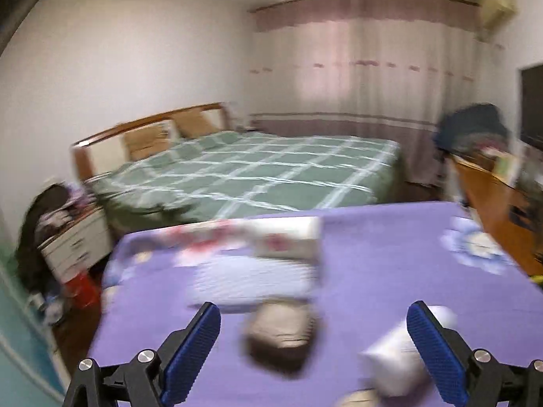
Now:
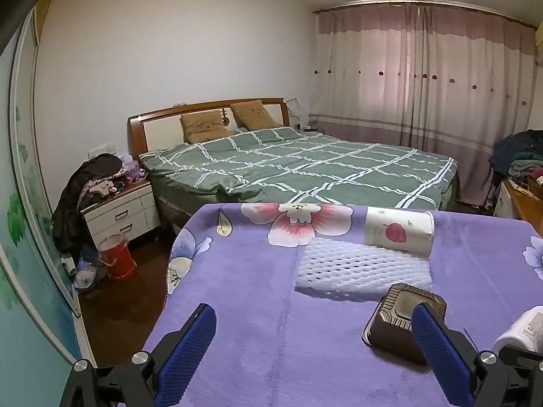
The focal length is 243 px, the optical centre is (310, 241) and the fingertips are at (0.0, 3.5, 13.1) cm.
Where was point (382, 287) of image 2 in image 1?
[261, 298]
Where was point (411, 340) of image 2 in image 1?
[275, 350]
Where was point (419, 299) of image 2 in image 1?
[286, 310]
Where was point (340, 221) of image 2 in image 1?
[241, 234]
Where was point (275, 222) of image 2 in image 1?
[183, 244]
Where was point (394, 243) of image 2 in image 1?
[279, 252]
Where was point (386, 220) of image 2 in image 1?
[270, 231]
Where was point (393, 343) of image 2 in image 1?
[260, 353]
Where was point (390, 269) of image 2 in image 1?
[270, 280]
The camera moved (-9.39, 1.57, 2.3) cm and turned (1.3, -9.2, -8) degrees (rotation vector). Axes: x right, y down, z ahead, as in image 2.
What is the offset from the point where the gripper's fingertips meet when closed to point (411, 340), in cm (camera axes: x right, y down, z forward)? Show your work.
Same point in image 1: (275, 350)
Lens distortion: too large to triangulate
Estimated depth: about 16.7 cm
Right of the camera: about 8.0 cm
Down from the camera: about 7.8 cm
Offset = (right, down, depth) - fingertips = (8.0, 7.8, 16.7) - (0.0, 3.5, 13.1) = (8.0, 4.3, 3.6) cm
Between the fingers? no
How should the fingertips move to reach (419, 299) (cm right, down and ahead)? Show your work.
Same point in image 1: (286, 310)
Lens distortion: too large to triangulate
Estimated depth: about 19.7 cm
Right of the camera: about 9.8 cm
Down from the camera: about 5.3 cm
Offset = (right, down, depth) - fingertips = (9.8, 5.3, 19.7) - (0.0, 3.5, 13.1) = (9.8, 1.8, 6.6) cm
Between the fingers? no
